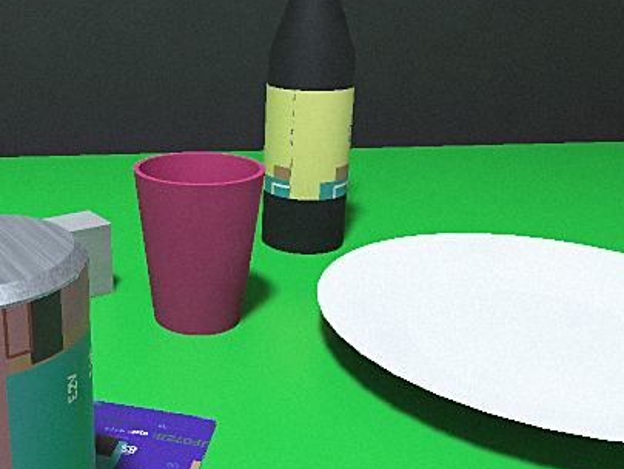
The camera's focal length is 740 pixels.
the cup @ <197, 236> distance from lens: 37.8 cm
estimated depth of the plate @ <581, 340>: 42.9 cm
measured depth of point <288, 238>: 53.1 cm
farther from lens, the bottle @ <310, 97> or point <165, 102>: point <165, 102>
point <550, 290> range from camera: 48.7 cm
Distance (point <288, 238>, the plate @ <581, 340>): 19.3 cm
